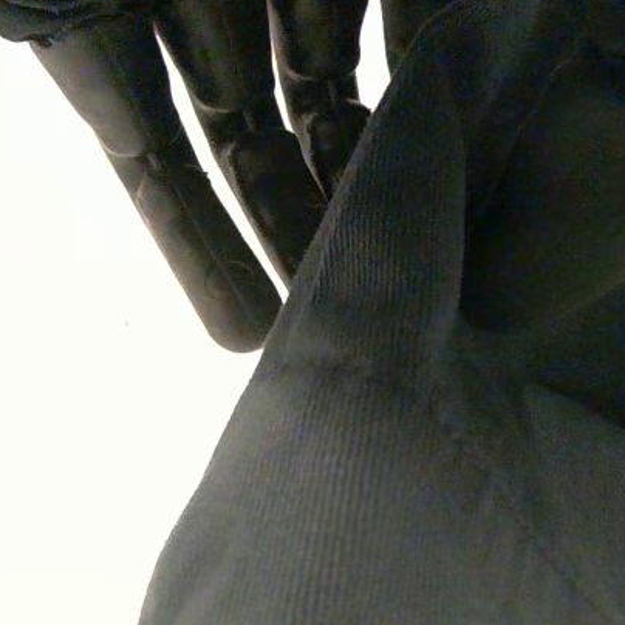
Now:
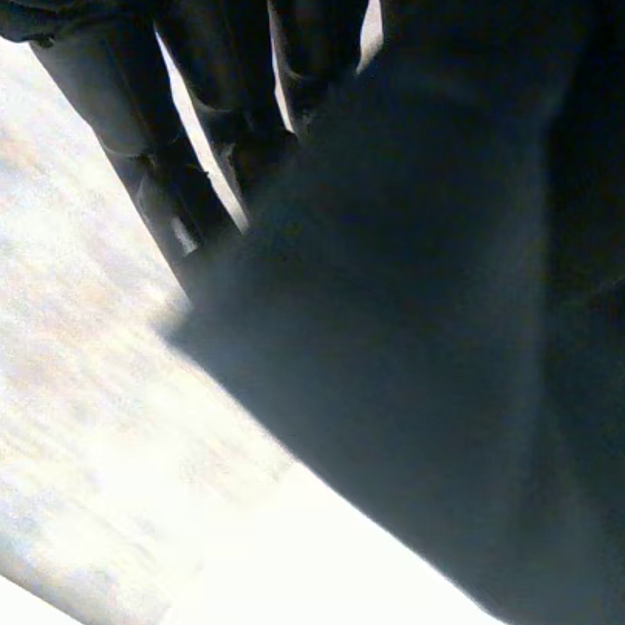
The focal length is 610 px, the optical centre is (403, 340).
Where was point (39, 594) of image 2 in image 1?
out of view
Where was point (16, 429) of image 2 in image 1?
out of view
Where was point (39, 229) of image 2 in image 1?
out of view
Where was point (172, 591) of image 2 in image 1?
out of view
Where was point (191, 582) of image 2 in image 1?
[13, 579]
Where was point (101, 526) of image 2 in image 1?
out of view
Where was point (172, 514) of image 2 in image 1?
out of view
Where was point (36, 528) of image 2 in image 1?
out of view
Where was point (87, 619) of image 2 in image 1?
out of view
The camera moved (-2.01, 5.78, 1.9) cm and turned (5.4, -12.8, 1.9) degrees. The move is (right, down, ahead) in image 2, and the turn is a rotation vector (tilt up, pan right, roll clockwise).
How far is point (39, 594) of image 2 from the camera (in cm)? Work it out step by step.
Same point in image 1: out of view, so can't triangulate
Depth by eye ~ 59.1 cm
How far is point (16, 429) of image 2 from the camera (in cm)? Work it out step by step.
Same point in image 1: out of view, so can't triangulate
Depth by eye ~ 57.1 cm
